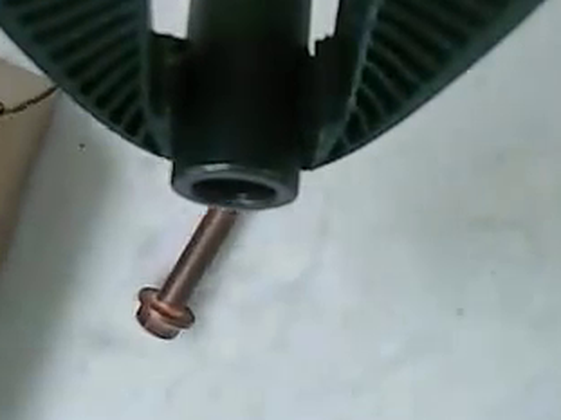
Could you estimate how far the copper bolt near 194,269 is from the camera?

25.0cm

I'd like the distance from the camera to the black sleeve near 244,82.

12.6cm

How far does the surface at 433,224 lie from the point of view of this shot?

25.8cm

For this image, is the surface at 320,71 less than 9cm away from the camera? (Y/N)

N

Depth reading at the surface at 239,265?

26.2cm

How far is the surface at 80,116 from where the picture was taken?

25.0cm

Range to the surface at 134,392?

27.4cm

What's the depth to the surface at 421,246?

26.0cm

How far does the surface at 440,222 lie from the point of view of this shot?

25.8cm

